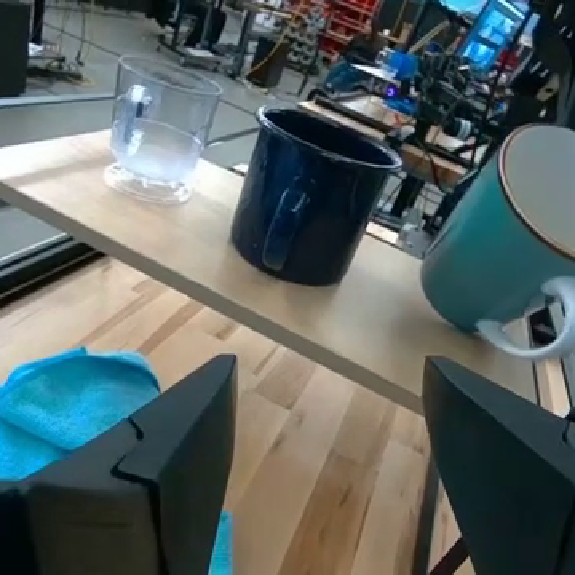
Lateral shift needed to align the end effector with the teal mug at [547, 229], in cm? right: 11.8
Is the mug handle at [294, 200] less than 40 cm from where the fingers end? yes
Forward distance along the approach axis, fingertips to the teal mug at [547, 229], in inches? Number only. 6.3
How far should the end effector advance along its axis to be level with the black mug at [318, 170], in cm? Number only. 20.4
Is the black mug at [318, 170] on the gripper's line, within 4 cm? yes
